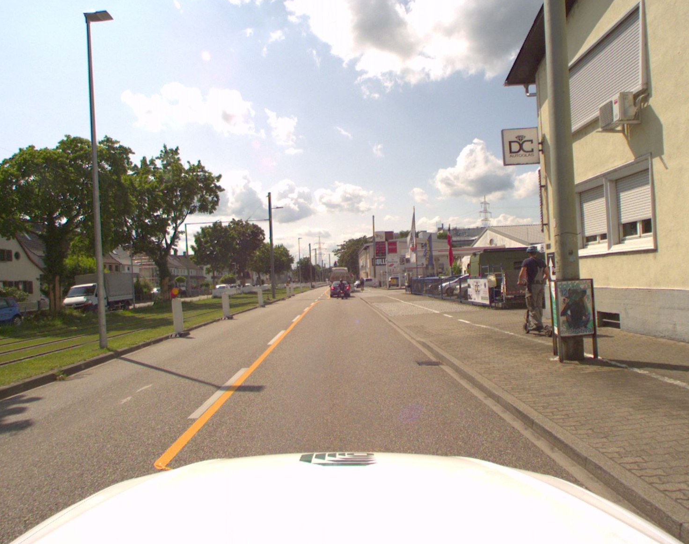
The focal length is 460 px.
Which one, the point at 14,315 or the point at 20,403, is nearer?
the point at 20,403

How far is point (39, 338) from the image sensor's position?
15.7m

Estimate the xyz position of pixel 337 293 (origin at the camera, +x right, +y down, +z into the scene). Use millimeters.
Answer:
(-721, 1943, 41011)

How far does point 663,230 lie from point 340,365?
254 inches

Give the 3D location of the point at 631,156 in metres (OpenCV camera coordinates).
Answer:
(5.73, -2.27, 9.36)

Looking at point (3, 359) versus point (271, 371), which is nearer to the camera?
point (271, 371)

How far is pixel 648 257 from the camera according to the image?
8.98 m

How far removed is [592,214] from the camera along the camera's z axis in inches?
444

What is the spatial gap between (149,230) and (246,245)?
3517 cm

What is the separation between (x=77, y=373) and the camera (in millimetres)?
8830

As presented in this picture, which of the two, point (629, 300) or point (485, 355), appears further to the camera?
point (629, 300)

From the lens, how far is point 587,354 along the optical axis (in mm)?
7599

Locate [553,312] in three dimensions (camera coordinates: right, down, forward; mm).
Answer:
(3397, 669, 7575)

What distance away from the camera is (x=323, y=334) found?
1279 cm

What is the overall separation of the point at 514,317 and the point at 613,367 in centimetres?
808

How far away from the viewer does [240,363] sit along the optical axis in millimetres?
8439

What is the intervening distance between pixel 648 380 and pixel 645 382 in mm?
60

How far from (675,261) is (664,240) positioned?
0.49 metres

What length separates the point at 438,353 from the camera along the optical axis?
9.05 metres

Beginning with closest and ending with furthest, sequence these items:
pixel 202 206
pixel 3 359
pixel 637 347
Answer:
1. pixel 637 347
2. pixel 3 359
3. pixel 202 206

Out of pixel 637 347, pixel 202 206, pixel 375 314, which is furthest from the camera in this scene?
pixel 202 206

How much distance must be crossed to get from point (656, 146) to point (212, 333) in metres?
12.3

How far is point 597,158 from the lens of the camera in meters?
10.6
